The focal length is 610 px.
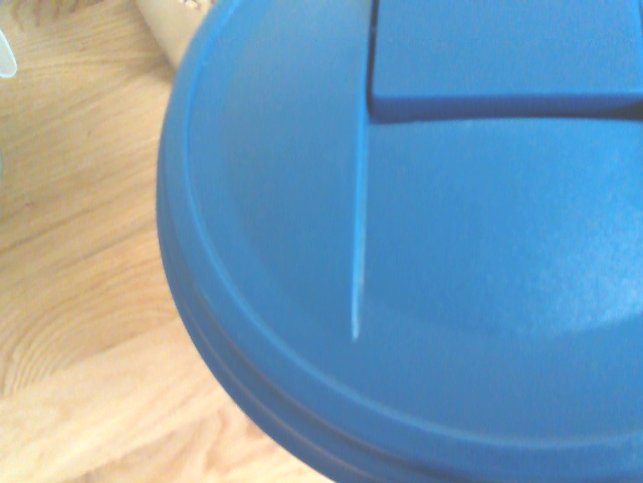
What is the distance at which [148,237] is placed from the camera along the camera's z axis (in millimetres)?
373

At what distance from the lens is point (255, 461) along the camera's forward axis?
0.33m

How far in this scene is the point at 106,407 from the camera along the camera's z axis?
1.106ft

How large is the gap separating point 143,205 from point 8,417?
0.458ft

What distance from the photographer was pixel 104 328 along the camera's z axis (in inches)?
13.84

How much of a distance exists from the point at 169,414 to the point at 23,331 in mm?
98

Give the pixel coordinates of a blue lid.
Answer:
[451,252]

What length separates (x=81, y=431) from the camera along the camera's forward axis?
0.33 meters

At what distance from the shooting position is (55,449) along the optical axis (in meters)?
0.33

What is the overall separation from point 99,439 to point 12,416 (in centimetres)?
5.1

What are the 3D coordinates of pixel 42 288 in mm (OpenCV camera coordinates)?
(-164, 31, 360)

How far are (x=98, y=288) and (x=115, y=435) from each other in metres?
0.08

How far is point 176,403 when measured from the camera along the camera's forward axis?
0.34 meters

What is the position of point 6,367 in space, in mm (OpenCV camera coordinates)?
(-177, 74, 344)

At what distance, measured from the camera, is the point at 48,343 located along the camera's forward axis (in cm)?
34.9
